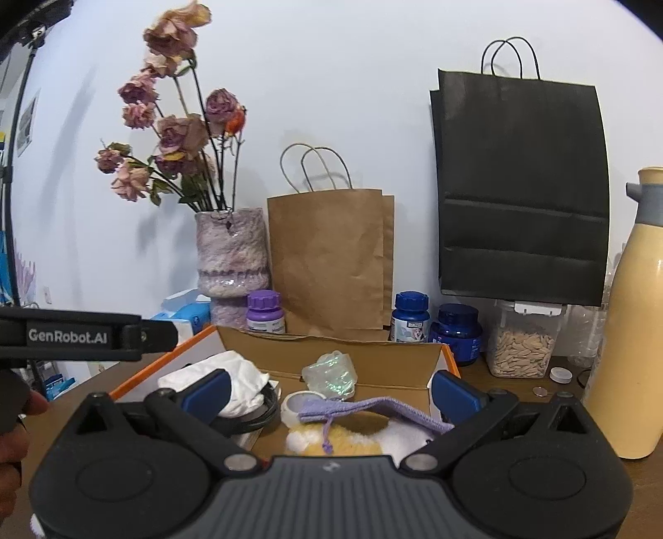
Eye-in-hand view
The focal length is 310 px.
Could you estimate how far the purple drawstring pouch at (350, 408) is from the camera? Answer in inches. Approx. 9.2 in
Between the purple drawstring pouch at (350, 408) and point (92, 318), how far is it? Answer in inches. Approx. 7.6 in
I want to know how far the seed jar at (522, 348) is from the camera. Answer in inches. Approx. 15.1 in
Point (399, 382) vs point (92, 318), which is nearer the lens? Point (92, 318)
distance the seed jar at (522, 348) and point (547, 292)
Answer in inches. Approx. 3.6 in
Can you tell me which is farther away, point (547, 292) or point (202, 211)? Point (202, 211)
